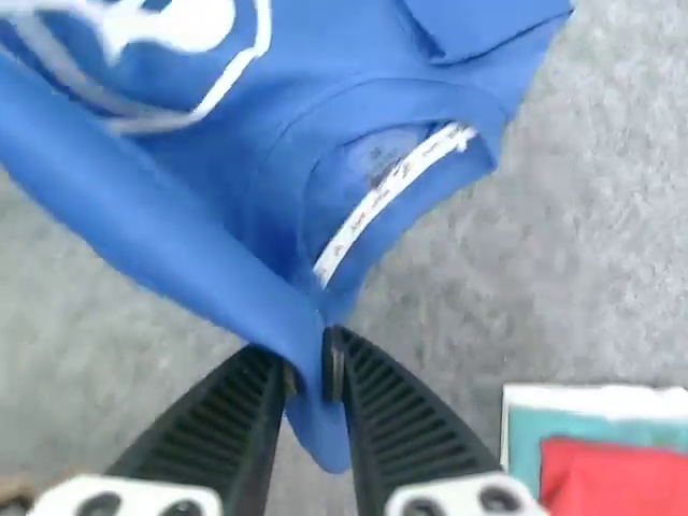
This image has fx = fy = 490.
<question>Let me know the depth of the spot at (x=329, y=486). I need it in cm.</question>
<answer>It's roughly 22.5 cm from the lens.</answer>
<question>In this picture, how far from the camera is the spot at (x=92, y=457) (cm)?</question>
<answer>About 19.9 cm.</answer>
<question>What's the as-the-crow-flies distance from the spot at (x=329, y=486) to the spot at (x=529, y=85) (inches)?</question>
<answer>About 8.2 in apart.</answer>
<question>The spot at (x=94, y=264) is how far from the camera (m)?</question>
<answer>0.192 m, roughly.</answer>
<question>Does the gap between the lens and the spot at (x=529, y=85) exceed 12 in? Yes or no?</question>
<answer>No.</answer>
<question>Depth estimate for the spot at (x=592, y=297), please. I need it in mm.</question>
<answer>About 252 mm.</answer>
